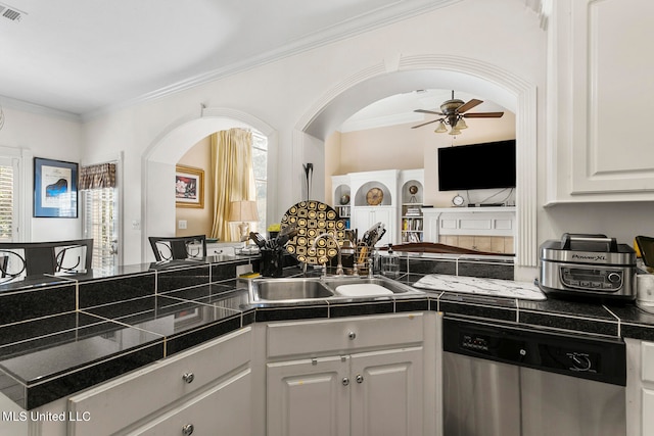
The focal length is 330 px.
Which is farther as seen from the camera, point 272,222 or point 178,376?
point 272,222

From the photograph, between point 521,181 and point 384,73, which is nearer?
point 521,181

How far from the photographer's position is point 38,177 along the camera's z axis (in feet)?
13.7

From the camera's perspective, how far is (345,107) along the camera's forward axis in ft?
8.57

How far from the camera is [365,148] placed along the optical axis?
6781 millimetres

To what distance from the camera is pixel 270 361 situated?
1.38 meters

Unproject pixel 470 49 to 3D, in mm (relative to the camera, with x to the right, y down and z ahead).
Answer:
(873, -1025, 1984)

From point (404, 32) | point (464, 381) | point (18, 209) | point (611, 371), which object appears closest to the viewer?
point (611, 371)

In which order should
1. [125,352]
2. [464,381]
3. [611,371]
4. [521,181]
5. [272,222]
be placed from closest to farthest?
[125,352]
[611,371]
[464,381]
[521,181]
[272,222]

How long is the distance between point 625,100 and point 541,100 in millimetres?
473

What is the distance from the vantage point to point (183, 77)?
3.21m

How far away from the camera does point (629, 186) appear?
135 centimetres

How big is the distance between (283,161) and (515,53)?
1720 millimetres

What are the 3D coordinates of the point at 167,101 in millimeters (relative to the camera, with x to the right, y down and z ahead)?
(-1731, -1261, 3533)

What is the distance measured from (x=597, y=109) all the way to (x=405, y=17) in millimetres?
1329

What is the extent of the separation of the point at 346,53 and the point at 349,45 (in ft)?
0.20

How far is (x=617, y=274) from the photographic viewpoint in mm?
1337

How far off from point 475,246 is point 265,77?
162 inches

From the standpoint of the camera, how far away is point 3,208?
12.8ft

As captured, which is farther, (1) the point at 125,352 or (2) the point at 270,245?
(2) the point at 270,245

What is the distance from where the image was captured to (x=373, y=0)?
2.11 metres

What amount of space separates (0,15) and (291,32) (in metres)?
2.00

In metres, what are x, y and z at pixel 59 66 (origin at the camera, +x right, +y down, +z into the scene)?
(-2.51, -1.42, 3.07)
